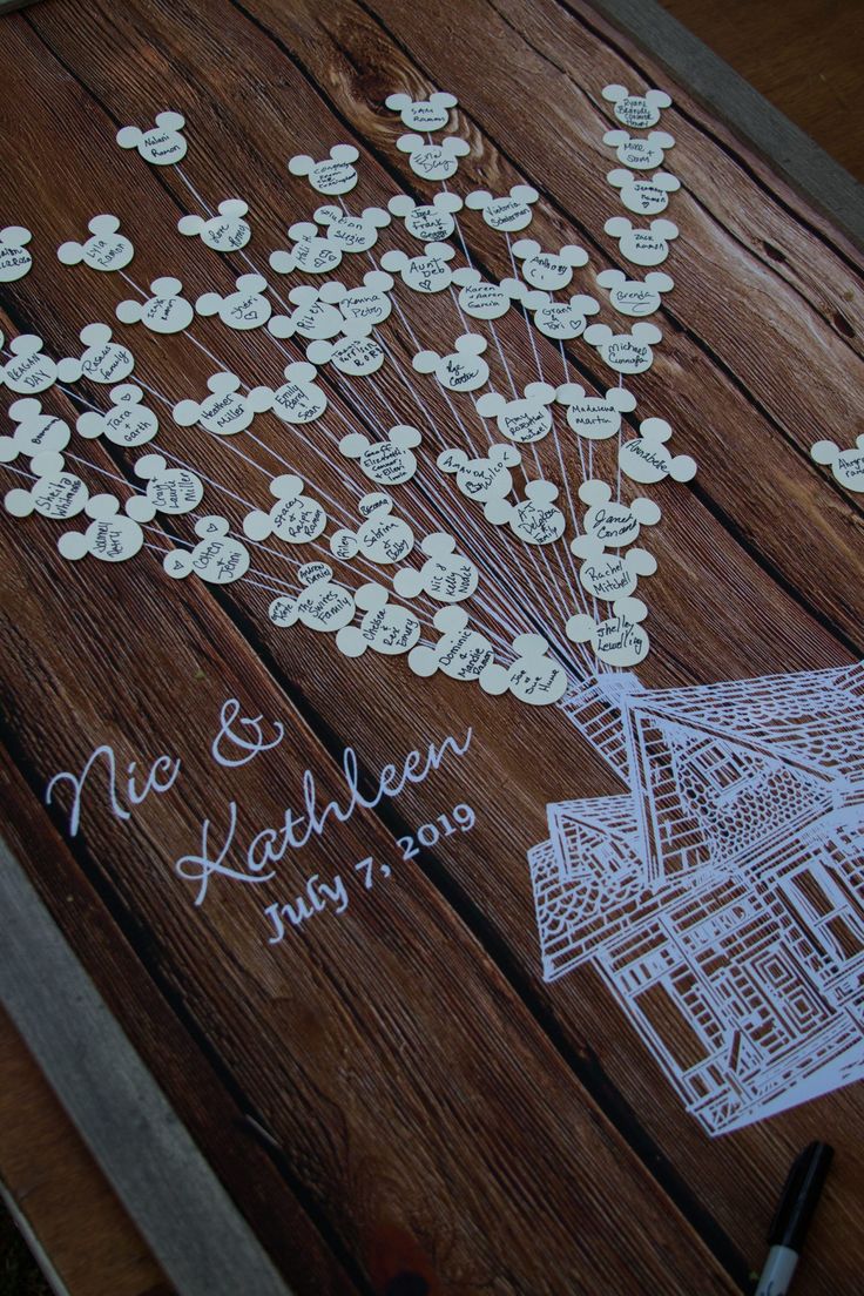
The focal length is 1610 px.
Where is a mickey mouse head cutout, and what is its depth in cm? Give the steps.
Pixel: (223, 407)
Edges: (174, 418), (272, 397)
Size in the image = √((272 - 174)² + (418 - 397)²) = 100 px
Real size ≈ 4.2 cm
Depth = focal length × real size / size in the image = 1610 × 4.2 / 100 = 67.6 cm
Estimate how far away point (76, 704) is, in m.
0.611
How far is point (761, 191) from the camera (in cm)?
75.6
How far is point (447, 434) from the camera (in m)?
0.676
